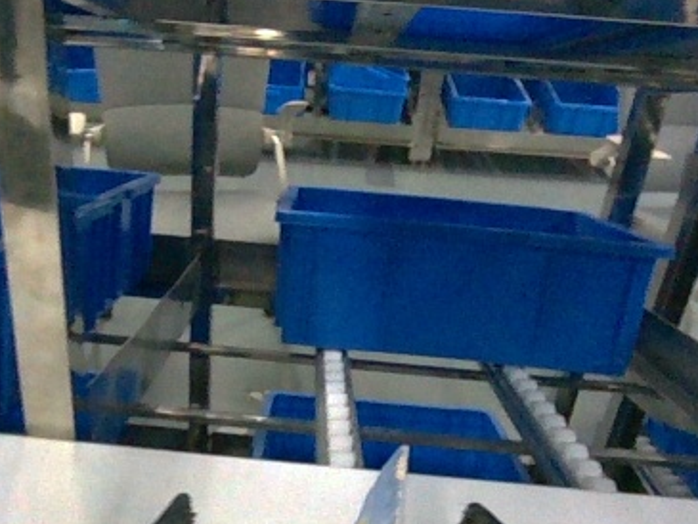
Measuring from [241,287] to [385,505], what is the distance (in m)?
0.988

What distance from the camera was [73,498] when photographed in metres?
0.477

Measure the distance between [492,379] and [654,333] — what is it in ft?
0.775

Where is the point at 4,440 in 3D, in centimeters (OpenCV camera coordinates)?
(-24.7, 12.8, 51.5)

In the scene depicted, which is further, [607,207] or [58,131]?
[607,207]

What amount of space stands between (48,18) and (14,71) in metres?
0.036

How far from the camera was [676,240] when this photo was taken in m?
1.171

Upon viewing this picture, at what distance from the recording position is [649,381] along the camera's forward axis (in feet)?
3.387

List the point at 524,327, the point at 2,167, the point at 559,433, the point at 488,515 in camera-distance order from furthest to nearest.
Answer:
the point at 524,327 > the point at 559,433 > the point at 2,167 > the point at 488,515

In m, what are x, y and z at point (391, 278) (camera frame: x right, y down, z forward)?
(0.050, 0.022, 0.952)

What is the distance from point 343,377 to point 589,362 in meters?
0.338

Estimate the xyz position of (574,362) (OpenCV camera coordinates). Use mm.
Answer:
(285, 130, 1000)

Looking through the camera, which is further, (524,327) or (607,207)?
(607,207)

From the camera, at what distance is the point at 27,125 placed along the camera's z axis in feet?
1.463

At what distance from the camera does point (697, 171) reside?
115.0 centimetres

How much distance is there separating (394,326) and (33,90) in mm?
612

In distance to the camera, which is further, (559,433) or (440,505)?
(559,433)

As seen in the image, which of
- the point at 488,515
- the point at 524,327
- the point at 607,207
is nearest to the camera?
the point at 488,515

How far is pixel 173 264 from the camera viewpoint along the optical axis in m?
1.205

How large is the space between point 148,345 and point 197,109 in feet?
1.444

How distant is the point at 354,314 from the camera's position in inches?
37.94

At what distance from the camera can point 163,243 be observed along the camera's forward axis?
3.943 ft

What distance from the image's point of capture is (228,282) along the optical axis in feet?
4.153
